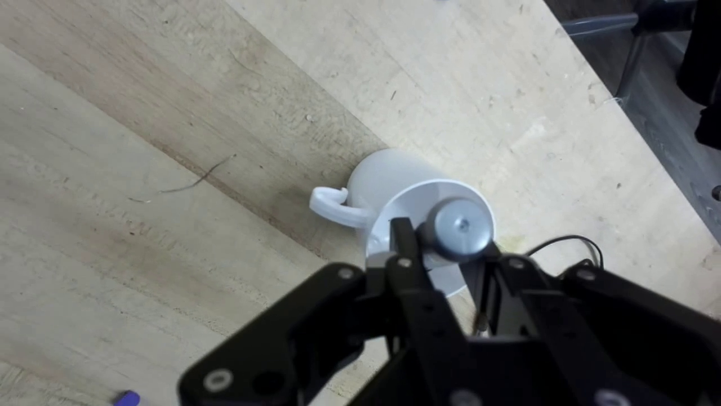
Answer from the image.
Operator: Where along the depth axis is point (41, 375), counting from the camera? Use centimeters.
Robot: 28.6 centimeters
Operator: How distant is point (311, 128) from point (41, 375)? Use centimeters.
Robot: 25.2 centimeters
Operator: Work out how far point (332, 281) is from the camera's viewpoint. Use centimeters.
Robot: 11.5 centimeters
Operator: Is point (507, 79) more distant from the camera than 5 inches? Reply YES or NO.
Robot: YES
